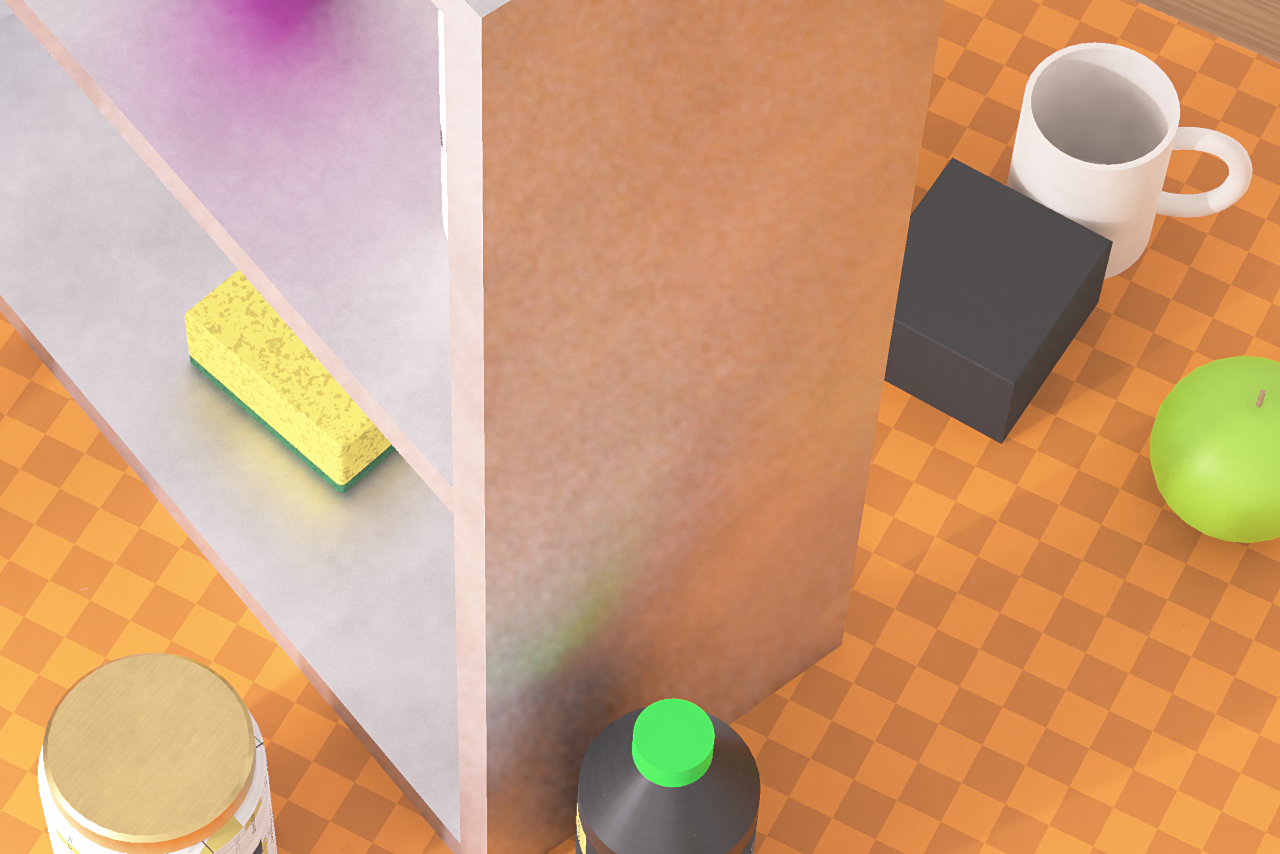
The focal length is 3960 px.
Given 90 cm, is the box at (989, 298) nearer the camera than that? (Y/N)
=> N
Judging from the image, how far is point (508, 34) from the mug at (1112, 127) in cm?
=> 69 cm
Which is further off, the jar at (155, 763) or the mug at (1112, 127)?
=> the mug
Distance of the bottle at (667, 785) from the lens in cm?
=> 146 cm
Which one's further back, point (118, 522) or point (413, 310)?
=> point (118, 522)
